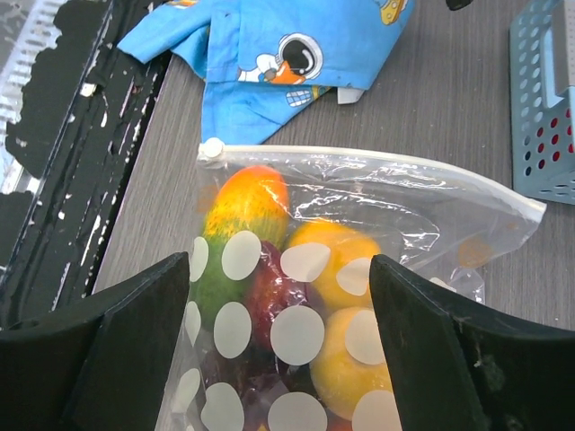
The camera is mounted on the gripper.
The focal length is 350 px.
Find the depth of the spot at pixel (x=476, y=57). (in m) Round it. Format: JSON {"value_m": 0.36}
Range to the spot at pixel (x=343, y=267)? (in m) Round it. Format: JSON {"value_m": 0.20}
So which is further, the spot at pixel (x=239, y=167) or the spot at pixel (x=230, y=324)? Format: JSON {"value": "spot at pixel (x=239, y=167)"}
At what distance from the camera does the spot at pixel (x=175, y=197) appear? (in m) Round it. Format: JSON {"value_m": 0.29}
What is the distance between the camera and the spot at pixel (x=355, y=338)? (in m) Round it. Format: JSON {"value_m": 0.18}
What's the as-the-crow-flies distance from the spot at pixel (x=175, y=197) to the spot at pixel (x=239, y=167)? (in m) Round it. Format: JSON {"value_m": 0.06}
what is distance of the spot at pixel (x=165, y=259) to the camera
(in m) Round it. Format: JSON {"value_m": 0.14}
